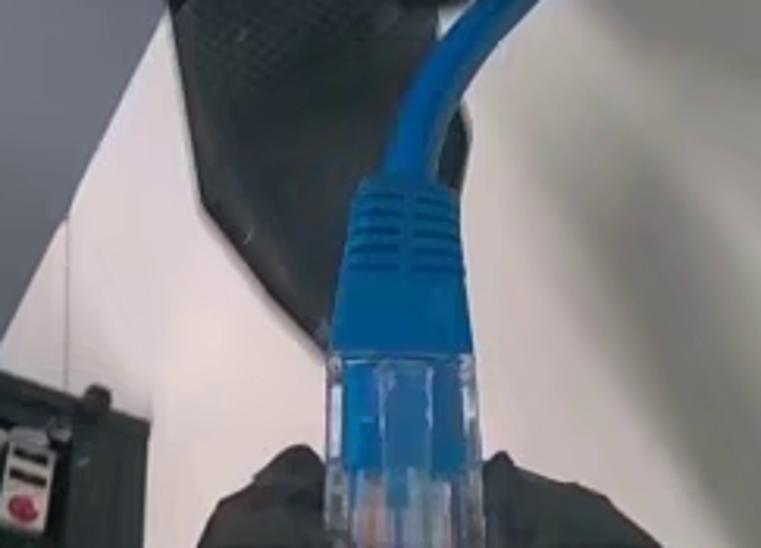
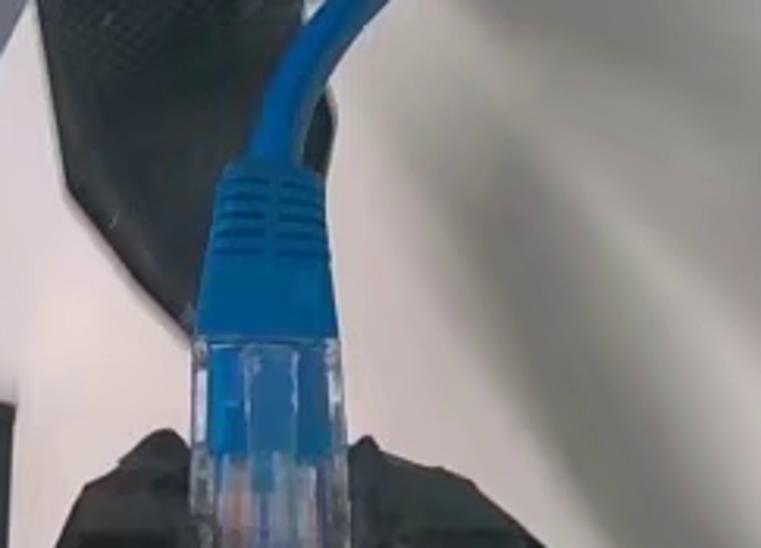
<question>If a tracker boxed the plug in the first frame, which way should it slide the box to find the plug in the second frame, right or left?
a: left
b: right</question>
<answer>a: left</answer>
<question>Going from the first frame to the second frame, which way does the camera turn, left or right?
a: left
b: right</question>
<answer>b: right</answer>
